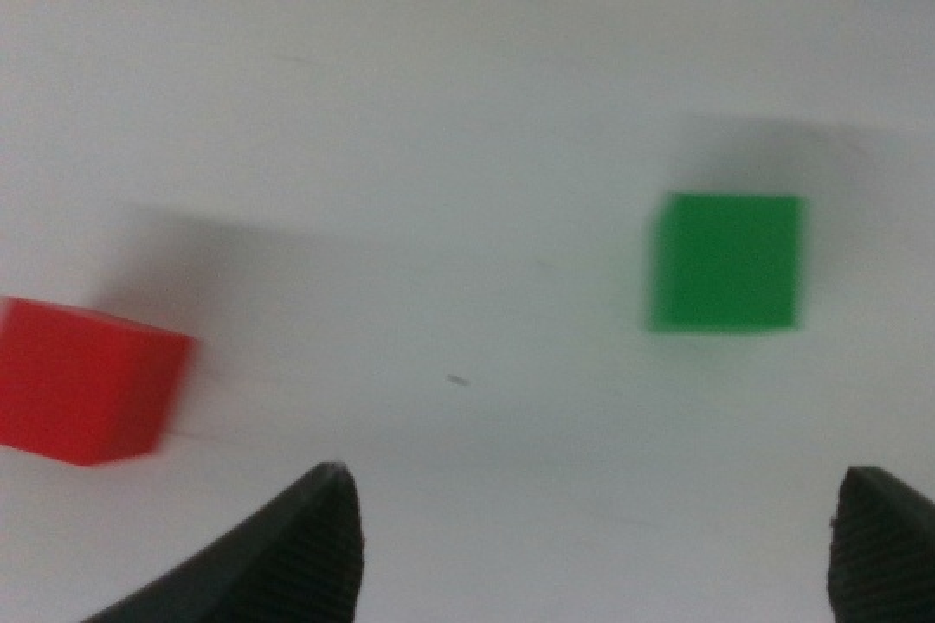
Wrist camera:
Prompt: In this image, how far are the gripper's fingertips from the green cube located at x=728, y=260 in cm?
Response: 19

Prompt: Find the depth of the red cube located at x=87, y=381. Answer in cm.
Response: 27

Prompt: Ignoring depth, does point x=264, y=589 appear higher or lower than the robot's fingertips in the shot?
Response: lower

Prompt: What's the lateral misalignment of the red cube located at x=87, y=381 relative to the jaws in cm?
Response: 17 to the left

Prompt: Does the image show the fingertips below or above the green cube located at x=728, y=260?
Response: below

